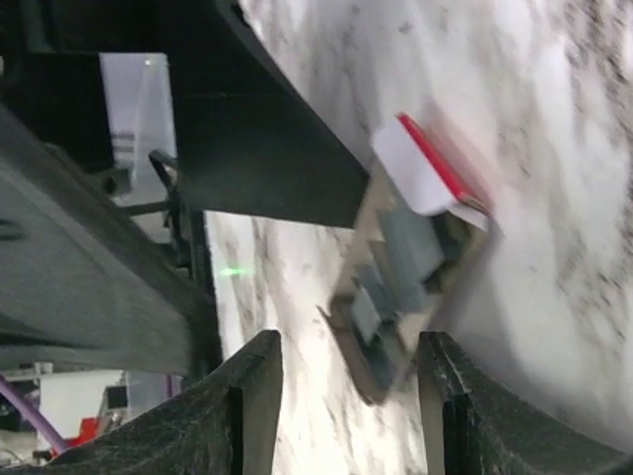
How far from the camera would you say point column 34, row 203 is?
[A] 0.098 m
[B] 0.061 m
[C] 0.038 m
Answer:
[A]
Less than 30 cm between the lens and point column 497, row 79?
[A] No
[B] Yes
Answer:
[B]
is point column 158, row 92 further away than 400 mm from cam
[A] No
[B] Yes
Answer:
[B]
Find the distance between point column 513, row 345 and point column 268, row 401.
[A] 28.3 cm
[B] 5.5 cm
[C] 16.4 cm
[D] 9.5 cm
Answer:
[B]
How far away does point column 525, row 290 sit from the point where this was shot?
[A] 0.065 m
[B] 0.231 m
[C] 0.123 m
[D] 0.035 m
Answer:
[C]
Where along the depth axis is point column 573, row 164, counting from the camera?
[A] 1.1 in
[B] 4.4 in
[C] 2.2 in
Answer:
[B]
